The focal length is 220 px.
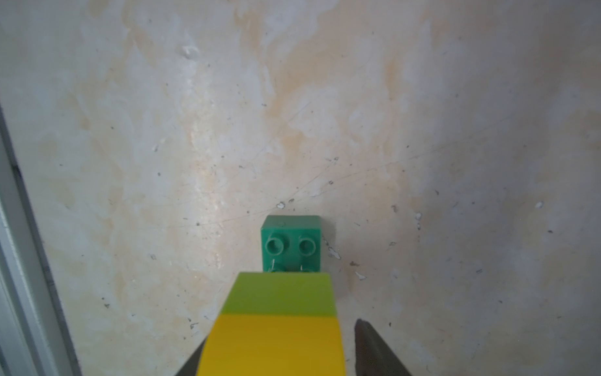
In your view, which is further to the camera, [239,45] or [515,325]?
[515,325]

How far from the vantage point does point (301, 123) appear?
4.76 inches

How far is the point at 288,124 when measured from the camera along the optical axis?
0.398 feet

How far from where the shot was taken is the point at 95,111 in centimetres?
12.4

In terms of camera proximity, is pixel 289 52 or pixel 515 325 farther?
pixel 515 325

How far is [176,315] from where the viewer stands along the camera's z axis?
0.148 m

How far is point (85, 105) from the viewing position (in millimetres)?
123

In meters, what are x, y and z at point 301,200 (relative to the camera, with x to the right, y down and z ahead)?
(0.000, 0.007, 0.129)

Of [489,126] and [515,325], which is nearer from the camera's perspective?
[489,126]

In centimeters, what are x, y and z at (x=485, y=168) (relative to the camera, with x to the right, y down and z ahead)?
(9.9, -0.9, 12.1)

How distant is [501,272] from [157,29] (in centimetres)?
22.9

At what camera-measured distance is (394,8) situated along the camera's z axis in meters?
0.110

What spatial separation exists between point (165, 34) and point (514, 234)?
21.5 centimetres

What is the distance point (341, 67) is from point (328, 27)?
0.018 meters

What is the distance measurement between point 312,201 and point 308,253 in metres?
0.030

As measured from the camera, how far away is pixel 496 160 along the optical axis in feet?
0.395

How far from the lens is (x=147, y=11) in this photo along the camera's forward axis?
0.373 ft

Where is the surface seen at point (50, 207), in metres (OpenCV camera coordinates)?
(-0.161, 0.012, 0.136)

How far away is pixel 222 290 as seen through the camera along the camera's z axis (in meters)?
0.143

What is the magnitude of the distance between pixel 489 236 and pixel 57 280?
283mm

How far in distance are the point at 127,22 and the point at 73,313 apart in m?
0.186
